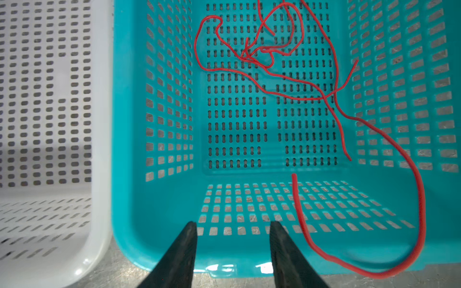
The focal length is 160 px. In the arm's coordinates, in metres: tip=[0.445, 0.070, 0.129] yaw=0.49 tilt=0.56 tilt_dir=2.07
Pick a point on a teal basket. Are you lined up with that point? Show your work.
Teal basket: at (212, 142)
Going straight down, the gripper lands at: (231, 201)
Error right in the picture ≈ -0.025 m
Error up in the picture ≈ 0.055 m
Picture right, in the arm's axes = (cos(yaw), sin(yaw)) = (cos(0.49), sin(0.49)) = (0.882, 0.471)
Picture up, in the arm's axes = (-sin(yaw), cos(yaw)) = (-0.471, 0.882)
Move = error right × picture right + error up × picture up = -0.025 × (0.882, 0.471) + 0.055 × (-0.471, 0.882) = (-0.048, 0.037) m
New position = tip + move = (0.445, 0.070) + (-0.048, 0.037) = (0.397, 0.107) m
Distance to move = √((-0.048)² + 0.037²) = 0.061 m
Lined up (within 0.02 m)? 0.061 ≥ 0.02, so no
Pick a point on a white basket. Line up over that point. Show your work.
White basket: at (56, 34)
Going straight down, the gripper lands at: (231, 201)
Error right in the picture ≈ -0.229 m
Error up in the picture ≈ 0.187 m
Picture right, in the arm's axes = (cos(yaw), sin(yaw)) = (cos(0.49), sin(0.49)) = (0.882, 0.471)
Picture up, in the arm's axes = (-sin(yaw), cos(yaw)) = (-0.471, 0.882)
Move = error right × picture right + error up × picture up = -0.229 × (0.882, 0.471) + 0.187 × (-0.471, 0.882) = (-0.290, 0.057) m
New position = tip + move = (0.445, 0.070) + (-0.290, 0.057) = (0.155, 0.127) m
Distance to move = √((-0.290)² + 0.057²) = 0.296 m
Already lined up (within 0.02 m)? 0.296 ≥ 0.02, so no
